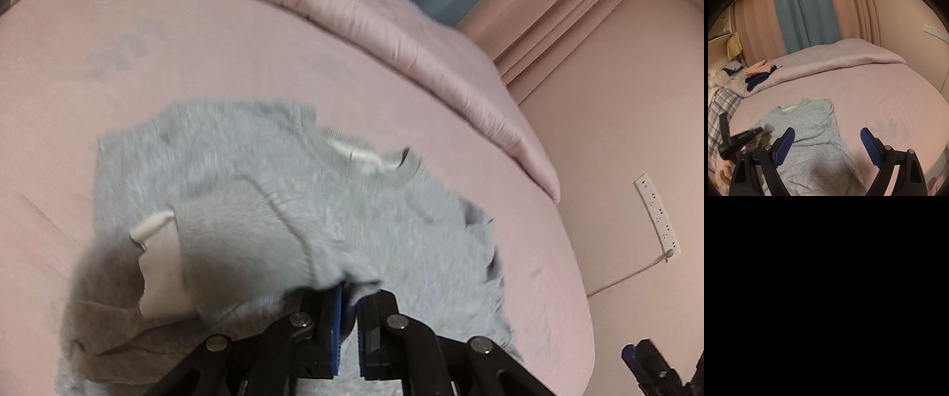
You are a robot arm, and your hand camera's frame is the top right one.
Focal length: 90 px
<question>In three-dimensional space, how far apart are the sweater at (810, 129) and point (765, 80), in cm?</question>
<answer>I get 61.3 cm.</answer>
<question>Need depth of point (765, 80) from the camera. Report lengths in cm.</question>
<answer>Roughly 61.0 cm from the viewpoint.</answer>
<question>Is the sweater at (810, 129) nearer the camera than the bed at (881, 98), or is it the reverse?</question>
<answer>the sweater</answer>
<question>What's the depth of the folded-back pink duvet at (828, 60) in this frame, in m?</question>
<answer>The depth is 0.579 m.</answer>
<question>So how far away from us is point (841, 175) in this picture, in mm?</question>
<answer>Somewhere near 173 mm.</answer>
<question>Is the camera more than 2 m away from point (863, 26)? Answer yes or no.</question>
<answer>no</answer>
